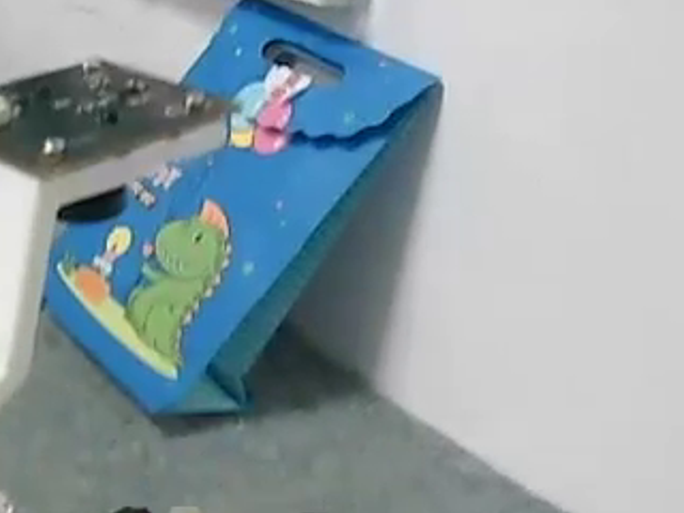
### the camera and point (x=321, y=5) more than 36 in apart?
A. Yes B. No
B

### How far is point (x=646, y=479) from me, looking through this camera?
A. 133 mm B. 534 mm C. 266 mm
B

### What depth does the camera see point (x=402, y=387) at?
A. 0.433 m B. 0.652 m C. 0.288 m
B

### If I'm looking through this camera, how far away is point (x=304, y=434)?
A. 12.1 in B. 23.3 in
B

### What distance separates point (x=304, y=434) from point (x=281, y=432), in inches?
0.6 in

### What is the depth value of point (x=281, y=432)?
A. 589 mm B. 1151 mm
A

